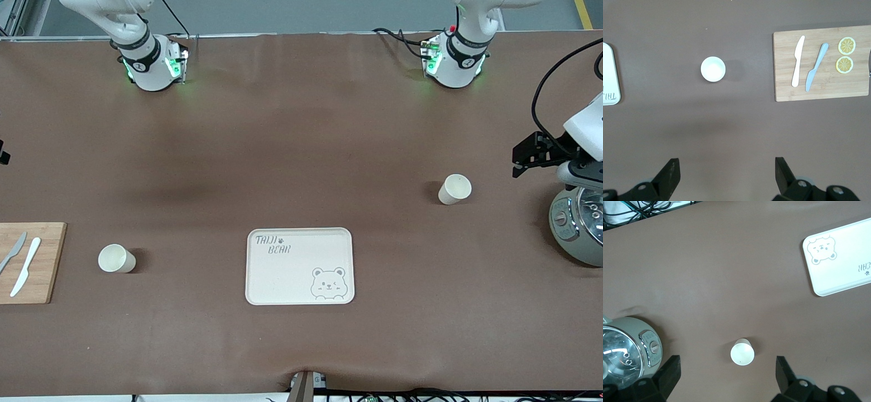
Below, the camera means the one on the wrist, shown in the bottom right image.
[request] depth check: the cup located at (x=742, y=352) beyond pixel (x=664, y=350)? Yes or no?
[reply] no
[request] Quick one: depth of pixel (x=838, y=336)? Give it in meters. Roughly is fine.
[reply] roughly 0.61 m
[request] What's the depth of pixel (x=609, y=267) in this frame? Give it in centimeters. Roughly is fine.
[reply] roughly 59 cm
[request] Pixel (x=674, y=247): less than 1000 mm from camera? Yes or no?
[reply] yes
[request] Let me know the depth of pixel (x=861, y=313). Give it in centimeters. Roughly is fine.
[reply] roughly 60 cm
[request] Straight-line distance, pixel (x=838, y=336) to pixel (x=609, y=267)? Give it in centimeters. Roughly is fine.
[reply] roughly 89 cm
